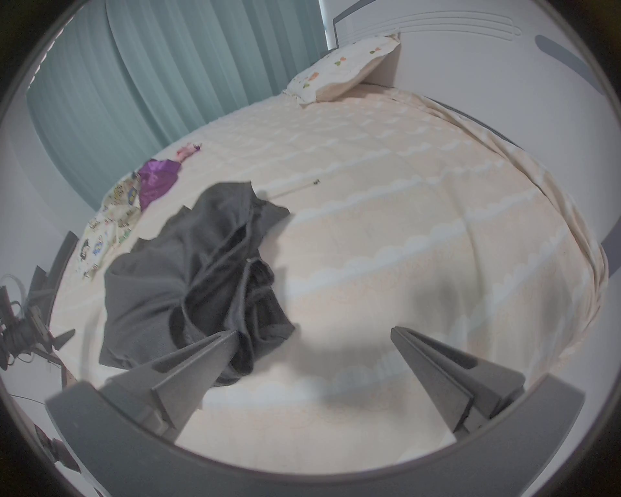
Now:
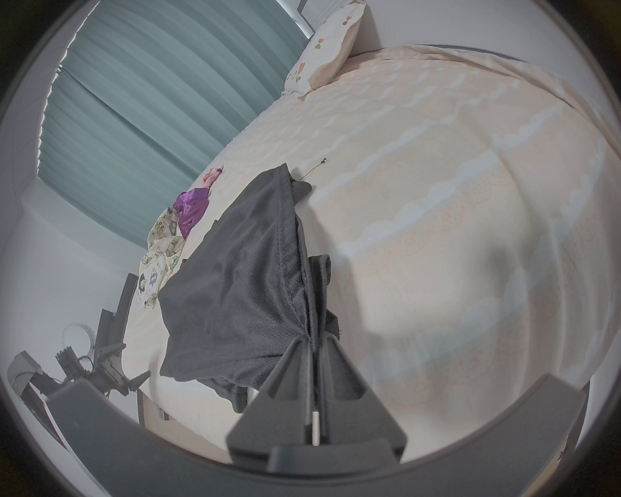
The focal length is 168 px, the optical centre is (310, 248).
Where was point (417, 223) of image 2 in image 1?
[391, 266]
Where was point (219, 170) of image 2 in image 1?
[197, 147]
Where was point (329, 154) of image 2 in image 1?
[322, 176]
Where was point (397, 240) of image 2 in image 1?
[373, 276]
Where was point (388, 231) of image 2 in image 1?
[367, 266]
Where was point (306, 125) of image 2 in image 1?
[302, 136]
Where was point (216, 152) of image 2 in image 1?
[196, 126]
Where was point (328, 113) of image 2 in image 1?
[327, 133]
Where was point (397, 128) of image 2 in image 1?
[388, 174]
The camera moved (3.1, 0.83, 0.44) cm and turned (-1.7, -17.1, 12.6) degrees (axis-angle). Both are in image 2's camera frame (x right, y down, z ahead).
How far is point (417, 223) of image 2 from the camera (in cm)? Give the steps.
In image 1: (391, 266)
Lens distortion: too large to triangulate
Depth by eye: about 9.7 cm
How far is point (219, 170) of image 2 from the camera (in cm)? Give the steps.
In image 1: (197, 147)
Lens distortion: too large to triangulate
Depth by eye: about 53.2 cm
